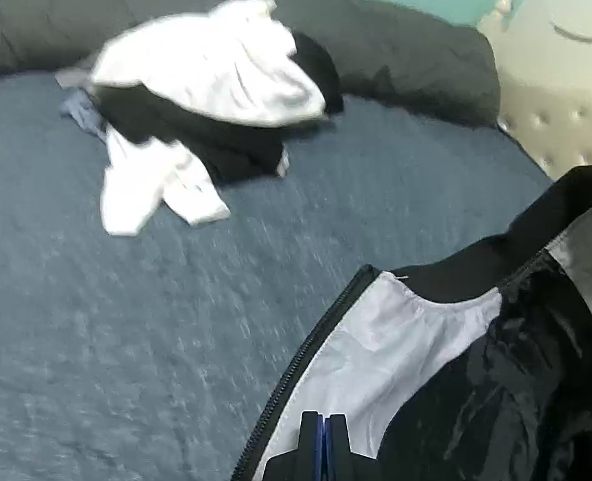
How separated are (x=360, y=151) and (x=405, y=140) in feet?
0.452

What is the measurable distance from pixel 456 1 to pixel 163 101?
928mm

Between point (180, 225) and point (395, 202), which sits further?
point (395, 202)

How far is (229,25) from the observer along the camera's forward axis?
18.64 inches

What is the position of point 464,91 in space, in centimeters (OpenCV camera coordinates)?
(41.1, -39.6, 84.8)

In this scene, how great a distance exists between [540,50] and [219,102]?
862mm

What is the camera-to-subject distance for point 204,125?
1.428 feet

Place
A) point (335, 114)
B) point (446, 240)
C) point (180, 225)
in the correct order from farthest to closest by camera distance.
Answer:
point (335, 114)
point (446, 240)
point (180, 225)

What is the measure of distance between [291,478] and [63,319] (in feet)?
0.762

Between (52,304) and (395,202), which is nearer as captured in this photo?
(52,304)

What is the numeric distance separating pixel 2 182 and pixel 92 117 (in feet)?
0.511

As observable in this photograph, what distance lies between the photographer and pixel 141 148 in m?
0.399

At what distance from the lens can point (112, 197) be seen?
0.342m

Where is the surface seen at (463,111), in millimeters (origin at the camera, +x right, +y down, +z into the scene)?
(417, -348, 872)

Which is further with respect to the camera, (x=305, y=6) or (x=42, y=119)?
(x=305, y=6)

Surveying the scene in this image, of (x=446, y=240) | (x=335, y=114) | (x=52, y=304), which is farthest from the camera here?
(x=335, y=114)

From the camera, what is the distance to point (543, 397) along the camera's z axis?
21.4cm

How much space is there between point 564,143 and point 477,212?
1.759ft

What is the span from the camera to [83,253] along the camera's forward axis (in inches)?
11.15

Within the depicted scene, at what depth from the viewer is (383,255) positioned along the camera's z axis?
368 mm

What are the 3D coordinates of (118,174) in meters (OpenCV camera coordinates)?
(-0.186, -0.076, 0.368)

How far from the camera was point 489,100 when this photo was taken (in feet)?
2.912

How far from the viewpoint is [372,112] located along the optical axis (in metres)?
0.682
